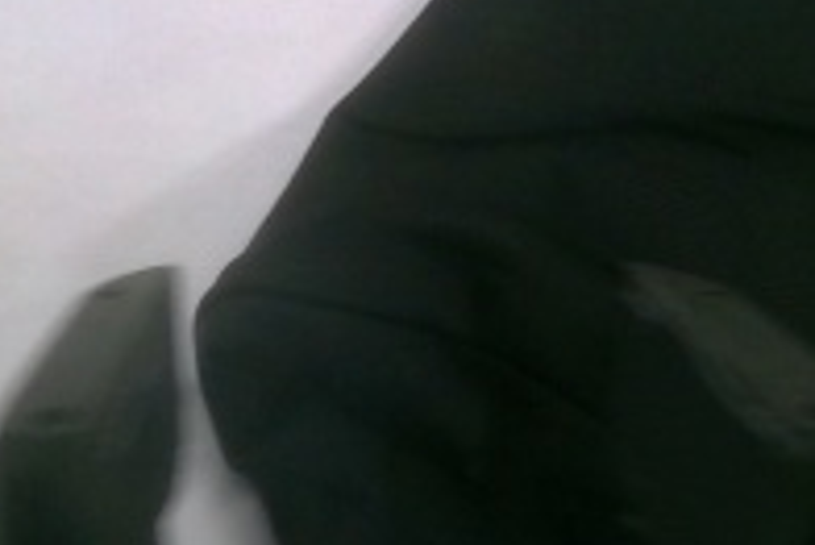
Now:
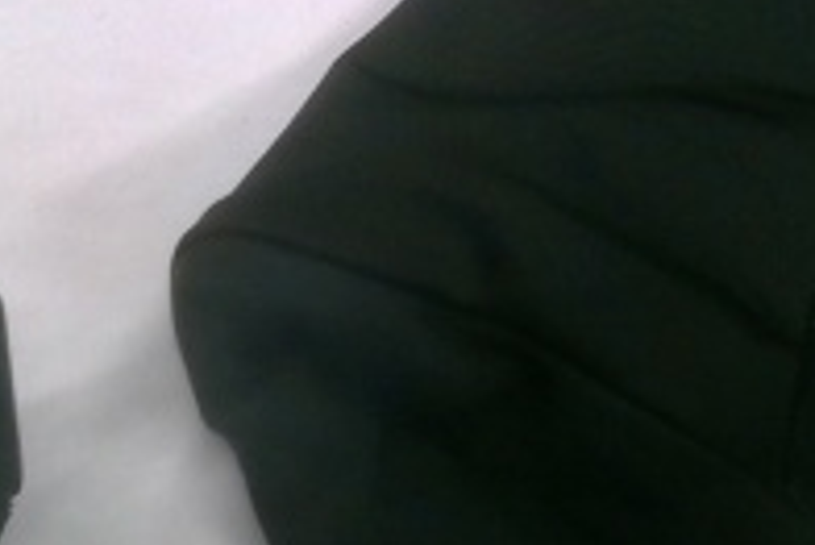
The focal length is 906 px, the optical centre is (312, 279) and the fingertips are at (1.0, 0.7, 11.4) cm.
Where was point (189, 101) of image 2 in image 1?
[197, 154]
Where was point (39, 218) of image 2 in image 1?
[61, 279]
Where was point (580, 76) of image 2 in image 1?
[563, 107]
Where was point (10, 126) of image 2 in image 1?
[31, 186]
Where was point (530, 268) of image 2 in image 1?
[523, 298]
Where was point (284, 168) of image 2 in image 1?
[291, 222]
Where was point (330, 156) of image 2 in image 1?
[332, 200]
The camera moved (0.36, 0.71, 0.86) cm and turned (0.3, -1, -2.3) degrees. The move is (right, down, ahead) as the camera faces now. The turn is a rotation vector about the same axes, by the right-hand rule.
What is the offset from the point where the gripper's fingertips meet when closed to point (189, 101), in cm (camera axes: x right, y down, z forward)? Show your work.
Same point in image 1: (197, 154)
Lens distortion: small
With the camera's turn undone = (197, 154) rotated by (-0.3, 1, 2.3) degrees = (218, 155)
Parallax in y = 155 - 101 = 54 px
Pixels from centre = 155 - 279 = -124 px
Depth = (focal length × move down - pixels from centre × move ahead) / parallax = (906 × 0.71 - (-124) × 0.86) / 54 = (643.26 - (-106.64)) / 54 = 749.9 / 54 = 13.9 cm
Right of the camera = (x - centre x) × depth / focal length = (189 - 312) × 13.9 / 906 = -1.9 cm
Down from the camera = (y - centre y) × depth / focal length = (101 - 279) × 13.9 / 906 = -2.7 cm
Offset = (right, down, depth) - fingertips = (-1.9, -2.7, 13.9) - (1.0, 0.7, 11.4) = (-2.9, -3.4, 2.5) cm
Is that point where the fingertips would close? no
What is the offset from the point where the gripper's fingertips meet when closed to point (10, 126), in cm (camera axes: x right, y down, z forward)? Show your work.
Same point in image 1: (31, 186)
Lens distortion: small
With the camera's turn undone = (31, 186) rotated by (-0.3, 1, 2.3) degrees = (52, 180)
Parallax in y = 180 - 126 = 54 px
Pixels from centre = 180 - 279 = -99 px
Depth = (focal length × move down - pixels from centre × move ahead) / parallax = (906 × 0.71 - (-99) × 0.86) / 54 = (643.26 - (-85.14)) / 54 = 728.4 / 54 = 13.5 cm
Right of the camera = (x - centre x) × depth / focal length = (10 - 312) × 13.5 / 906 = -4.5 cm
Down from the camera = (y - centre y) × depth / focal length = (126 - 279) × 13.5 / 906 = -2.3 cm
Offset = (right, down, depth) - fingertips = (-4.5, -2.3, 13.5) - (1.0, 0.7, 11.4) = (-5.5, -3.0, 2.1) cm
Is that point where the fingertips would close? no
